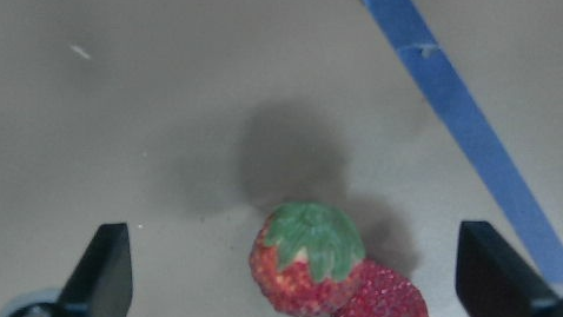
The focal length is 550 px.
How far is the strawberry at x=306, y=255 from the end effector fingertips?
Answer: 1.2 centimeters
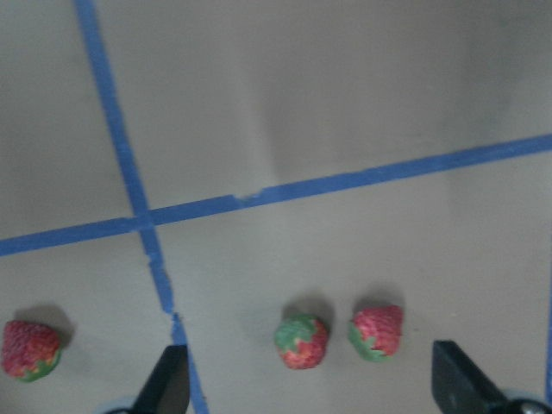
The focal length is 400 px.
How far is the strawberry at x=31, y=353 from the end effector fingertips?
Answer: 17.3 centimeters
